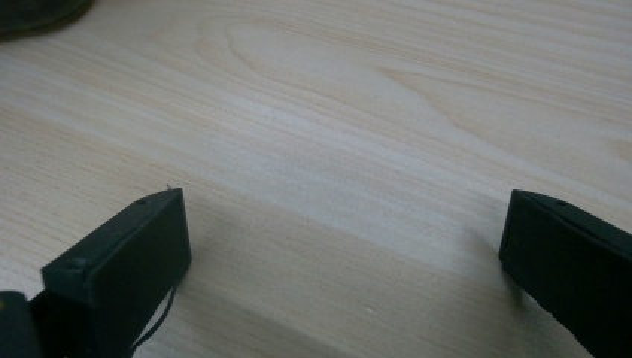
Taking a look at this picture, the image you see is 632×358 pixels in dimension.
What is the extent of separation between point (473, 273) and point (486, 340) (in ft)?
0.060

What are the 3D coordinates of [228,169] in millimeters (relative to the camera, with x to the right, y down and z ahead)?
(-30, -3, 114)

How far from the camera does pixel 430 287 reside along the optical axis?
0.096m

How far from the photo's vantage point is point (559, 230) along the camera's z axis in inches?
2.72

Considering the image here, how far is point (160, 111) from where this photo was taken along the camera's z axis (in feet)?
0.411

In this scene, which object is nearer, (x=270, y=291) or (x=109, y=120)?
(x=270, y=291)

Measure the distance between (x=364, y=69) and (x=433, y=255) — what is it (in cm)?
7.9

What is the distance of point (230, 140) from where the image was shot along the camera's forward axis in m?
0.119

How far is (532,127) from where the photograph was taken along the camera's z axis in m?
0.121

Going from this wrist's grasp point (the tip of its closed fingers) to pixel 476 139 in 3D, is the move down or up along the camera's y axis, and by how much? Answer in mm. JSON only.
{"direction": "up", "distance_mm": 21}

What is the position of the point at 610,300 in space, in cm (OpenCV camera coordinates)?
(5.5, 2.3, 6.1)

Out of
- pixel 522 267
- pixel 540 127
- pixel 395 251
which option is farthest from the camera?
pixel 540 127

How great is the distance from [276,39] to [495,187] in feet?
0.349

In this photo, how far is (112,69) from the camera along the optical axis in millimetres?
136

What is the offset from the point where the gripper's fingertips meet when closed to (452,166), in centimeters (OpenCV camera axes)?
(3.9, -1.1, 0.1)

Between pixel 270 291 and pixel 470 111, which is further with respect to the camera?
pixel 470 111

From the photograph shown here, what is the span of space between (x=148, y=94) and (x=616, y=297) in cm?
15.1

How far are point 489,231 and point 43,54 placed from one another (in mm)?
191

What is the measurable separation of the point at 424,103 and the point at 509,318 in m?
0.078

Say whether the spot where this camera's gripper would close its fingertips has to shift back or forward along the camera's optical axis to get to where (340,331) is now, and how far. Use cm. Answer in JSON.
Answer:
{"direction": "back", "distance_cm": 2.2}

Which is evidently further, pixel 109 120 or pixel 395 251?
pixel 109 120

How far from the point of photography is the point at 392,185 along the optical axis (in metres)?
0.111

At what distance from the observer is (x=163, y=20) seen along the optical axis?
149 millimetres

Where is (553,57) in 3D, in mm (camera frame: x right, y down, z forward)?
(101, -52, 137)

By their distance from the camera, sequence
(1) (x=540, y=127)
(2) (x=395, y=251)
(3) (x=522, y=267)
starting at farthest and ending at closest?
(1) (x=540, y=127)
(2) (x=395, y=251)
(3) (x=522, y=267)

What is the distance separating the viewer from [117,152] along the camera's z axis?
11.7 centimetres

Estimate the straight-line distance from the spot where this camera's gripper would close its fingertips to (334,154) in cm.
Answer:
1.6
